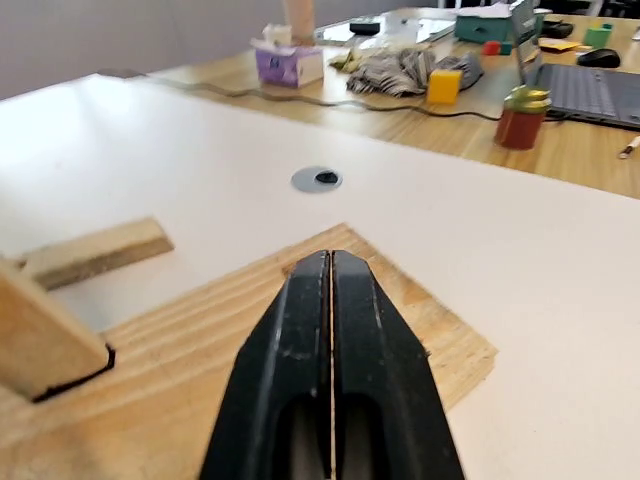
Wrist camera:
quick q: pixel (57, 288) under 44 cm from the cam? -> Yes
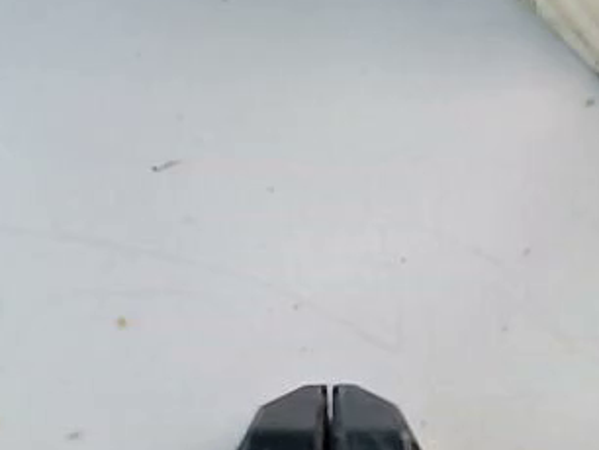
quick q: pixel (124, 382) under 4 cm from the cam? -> No
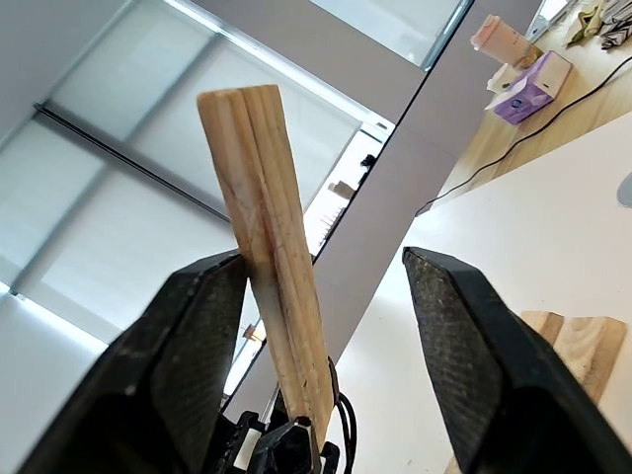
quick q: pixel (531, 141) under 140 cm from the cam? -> Yes
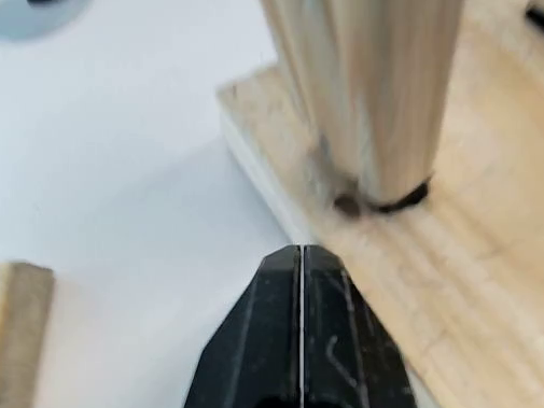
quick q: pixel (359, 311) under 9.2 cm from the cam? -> Yes
